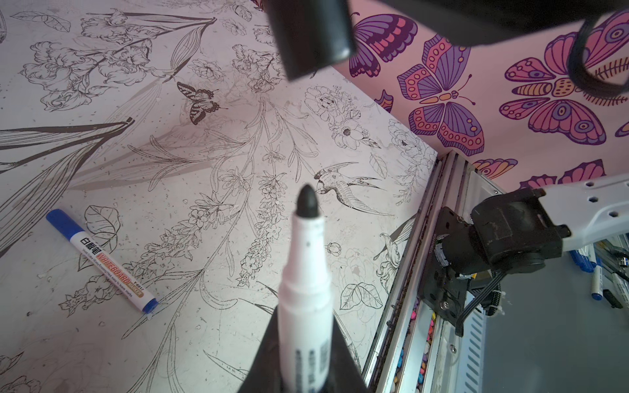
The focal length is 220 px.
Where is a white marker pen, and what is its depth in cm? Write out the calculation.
Position in the image: (82, 240)
Edge pixels: (51, 210), (153, 309)
Size in pixels = √((153 - 51)² + (309 - 210)²) = 142 px
Actual size ≈ 13.9 cm
Distance = focal length × actual size / size in pixels = 220 × 13.9 / 142 = 21.5 cm
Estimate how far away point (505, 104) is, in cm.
46.6
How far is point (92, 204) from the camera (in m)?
0.244
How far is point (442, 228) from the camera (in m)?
0.408
